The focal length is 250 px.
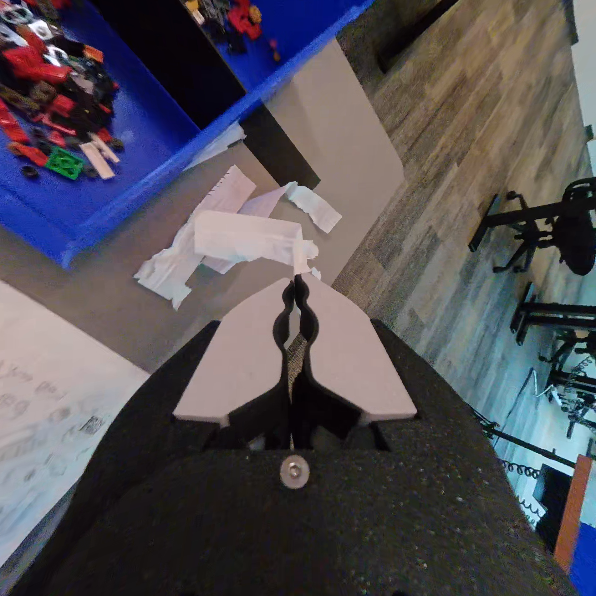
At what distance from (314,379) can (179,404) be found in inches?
1.44

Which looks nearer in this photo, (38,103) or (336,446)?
(38,103)

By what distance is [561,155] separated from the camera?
2720mm

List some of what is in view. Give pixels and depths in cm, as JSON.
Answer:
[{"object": "white paper strip", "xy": [249, 237], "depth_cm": 15.2}]

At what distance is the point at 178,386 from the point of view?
0.07 m

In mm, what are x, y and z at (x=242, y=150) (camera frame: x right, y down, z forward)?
(-55, -145, 247)

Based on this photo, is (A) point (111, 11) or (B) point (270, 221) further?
(A) point (111, 11)

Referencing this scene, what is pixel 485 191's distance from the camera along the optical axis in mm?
1901

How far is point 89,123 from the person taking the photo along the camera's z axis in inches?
6.80

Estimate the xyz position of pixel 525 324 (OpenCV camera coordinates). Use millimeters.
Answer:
(2111, 248, 2336)

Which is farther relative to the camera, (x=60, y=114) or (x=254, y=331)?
(x=60, y=114)

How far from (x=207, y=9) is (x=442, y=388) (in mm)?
330

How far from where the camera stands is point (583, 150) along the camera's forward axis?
309.4 centimetres

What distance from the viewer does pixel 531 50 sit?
2193mm

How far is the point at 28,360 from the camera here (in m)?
0.17

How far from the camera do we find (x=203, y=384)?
0.233 ft

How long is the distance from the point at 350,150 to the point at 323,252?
0.14 metres

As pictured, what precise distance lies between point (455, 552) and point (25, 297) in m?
0.25
